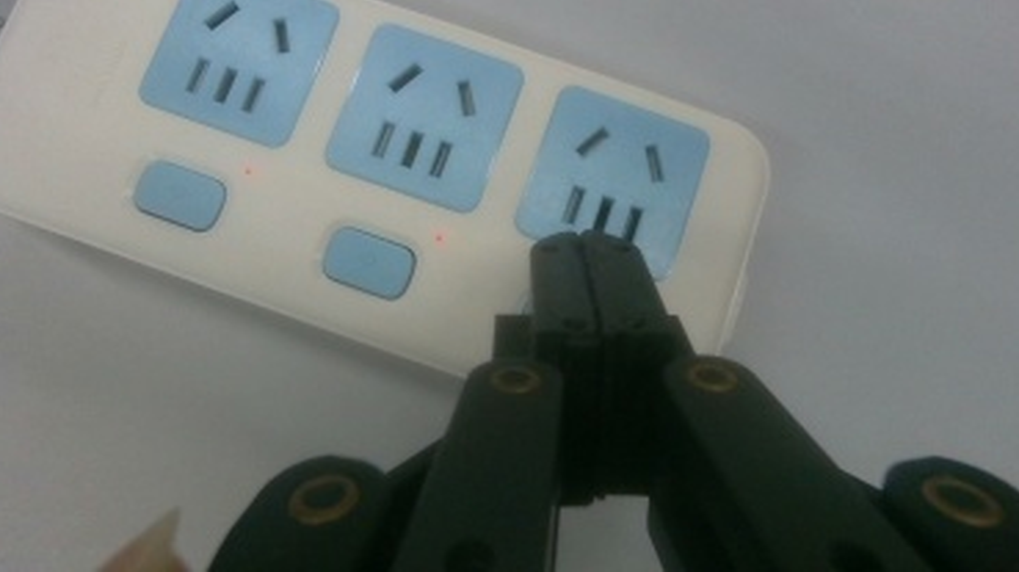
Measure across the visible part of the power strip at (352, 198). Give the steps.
Actual size ~ 6.8 cm
Edges: (310, 321), (415, 16)
Size in the image = sqrt((415 - 310)**2 + (321 - 16)**2) = 323 px
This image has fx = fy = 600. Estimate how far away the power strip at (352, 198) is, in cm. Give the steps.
Depth = focal length * actual size / size in the image = 600 * 6.8 / 323 = 12.6 cm
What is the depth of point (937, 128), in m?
0.16
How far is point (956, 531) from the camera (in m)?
0.05
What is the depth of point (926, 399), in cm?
15.2
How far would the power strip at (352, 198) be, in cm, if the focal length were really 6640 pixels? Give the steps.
Depth = focal length * actual size / size in the image = 6640 * 6.8 / 323 = 139.8 cm
